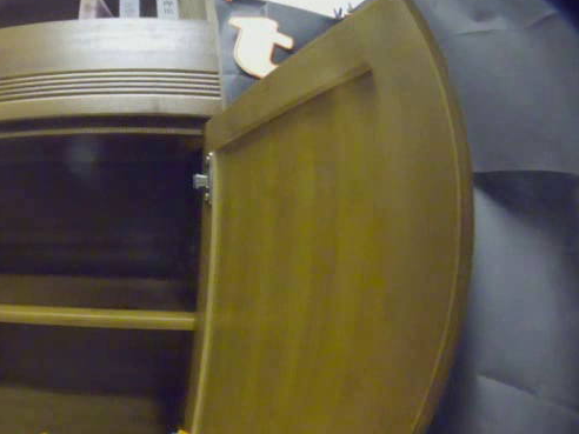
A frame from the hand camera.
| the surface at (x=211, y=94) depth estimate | 30.2 cm |
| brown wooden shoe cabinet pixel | (x=15, y=78) |
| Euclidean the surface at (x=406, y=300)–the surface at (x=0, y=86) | 32.0 cm |
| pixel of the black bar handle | not in the image |
